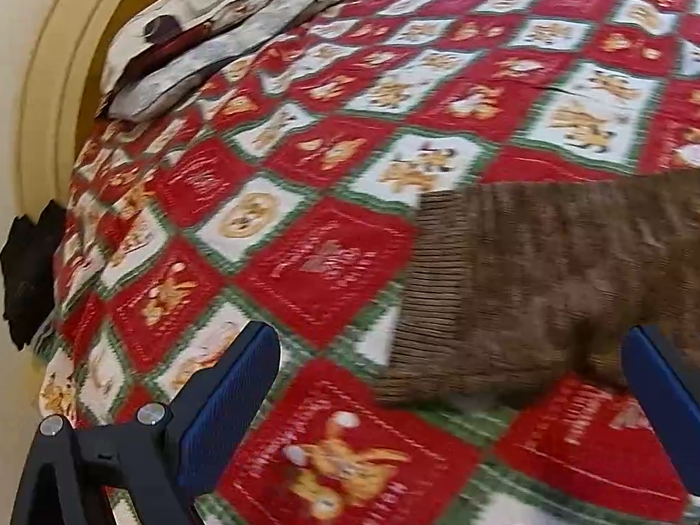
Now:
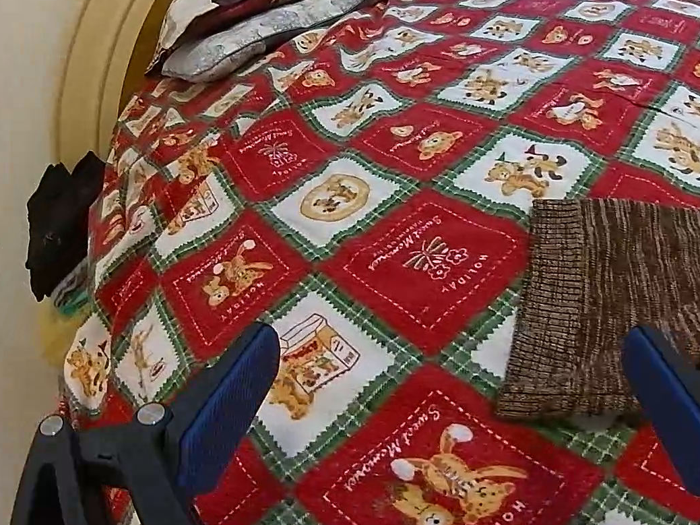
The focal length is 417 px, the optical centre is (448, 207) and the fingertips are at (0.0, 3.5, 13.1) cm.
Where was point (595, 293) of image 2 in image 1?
[474, 277]
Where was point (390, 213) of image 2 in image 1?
[294, 224]
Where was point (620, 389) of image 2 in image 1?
[500, 369]
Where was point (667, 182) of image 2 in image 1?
[562, 159]
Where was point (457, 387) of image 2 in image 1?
[343, 376]
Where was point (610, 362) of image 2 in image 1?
[489, 343]
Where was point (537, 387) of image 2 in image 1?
[415, 372]
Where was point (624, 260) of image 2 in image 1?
[508, 241]
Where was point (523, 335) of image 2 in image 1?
[402, 324]
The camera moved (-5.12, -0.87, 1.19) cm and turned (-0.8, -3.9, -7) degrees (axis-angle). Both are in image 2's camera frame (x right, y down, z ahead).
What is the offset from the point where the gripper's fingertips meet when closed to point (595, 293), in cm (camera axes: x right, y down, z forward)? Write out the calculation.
In image 1: (474, 277)
Lens distortion: too large to triangulate
Estimated depth ~ 20.1 cm
Right of the camera ~ 7.5 cm
Down from the camera ~ 4.4 cm
Offset = (right, down, depth) - fingertips = (7.5, 4.4, 20.1) - (0.0, 3.5, 13.1) = (7.5, 0.9, 7.0) cm
Would closing now pinch that exact spot? no
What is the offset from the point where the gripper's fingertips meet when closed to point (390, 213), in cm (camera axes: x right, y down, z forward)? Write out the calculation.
In image 1: (294, 224)
Lens distortion: too large to triangulate
Estimated depth ~ 27.1 cm
Right of the camera = (x - centre x) * depth / focal length = (390 - 448) * 27.1 / 417 = -3.8 cm
Down from the camera = (y - centre y) * depth / focal length = (213 - 207) * 27.1 / 417 = 0.4 cm
Offset = (right, down, depth) - fingertips = (-3.8, 0.4, 27.1) - (0.0, 3.5, 13.1) = (-3.8, -3.1, 14.0) cm
Would closing now pinch that exact spot? no
